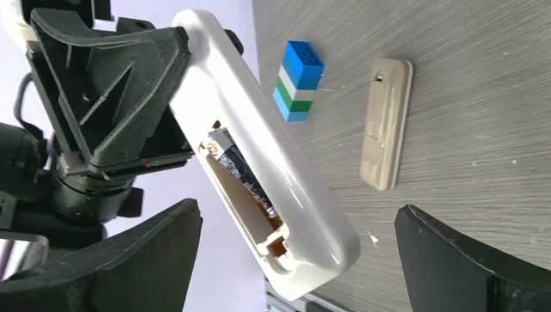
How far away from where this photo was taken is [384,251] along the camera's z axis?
1.319 feet

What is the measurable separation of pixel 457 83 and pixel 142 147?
246 millimetres

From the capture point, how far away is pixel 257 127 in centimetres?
14.7

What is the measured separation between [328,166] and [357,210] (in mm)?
84

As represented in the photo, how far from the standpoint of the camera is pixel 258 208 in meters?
0.156

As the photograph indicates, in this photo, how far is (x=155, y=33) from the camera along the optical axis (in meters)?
0.161

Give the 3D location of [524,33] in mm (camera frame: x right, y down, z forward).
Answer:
(170, -84, 242)

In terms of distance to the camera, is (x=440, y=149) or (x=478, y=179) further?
(x=440, y=149)

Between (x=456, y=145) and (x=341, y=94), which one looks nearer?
(x=456, y=145)

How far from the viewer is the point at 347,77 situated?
451 mm

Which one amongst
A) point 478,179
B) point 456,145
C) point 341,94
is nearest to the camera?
point 478,179

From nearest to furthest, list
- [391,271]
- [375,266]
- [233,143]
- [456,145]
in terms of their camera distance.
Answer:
1. [233,143]
2. [456,145]
3. [391,271]
4. [375,266]

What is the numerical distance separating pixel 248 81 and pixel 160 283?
0.085m

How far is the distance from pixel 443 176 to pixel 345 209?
0.174 m

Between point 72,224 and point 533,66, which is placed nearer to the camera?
point 533,66

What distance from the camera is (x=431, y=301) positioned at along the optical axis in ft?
0.346

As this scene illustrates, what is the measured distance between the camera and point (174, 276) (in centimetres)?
12.3

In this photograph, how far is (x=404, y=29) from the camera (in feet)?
1.156

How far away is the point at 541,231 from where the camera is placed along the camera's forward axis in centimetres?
23.6

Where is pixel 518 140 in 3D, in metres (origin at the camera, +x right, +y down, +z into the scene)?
(0.172, -0.011, 0.249)

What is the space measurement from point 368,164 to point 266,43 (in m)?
0.391

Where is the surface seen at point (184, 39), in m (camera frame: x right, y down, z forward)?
(-0.036, -0.046, 0.154)

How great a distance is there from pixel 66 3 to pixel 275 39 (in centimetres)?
43.1
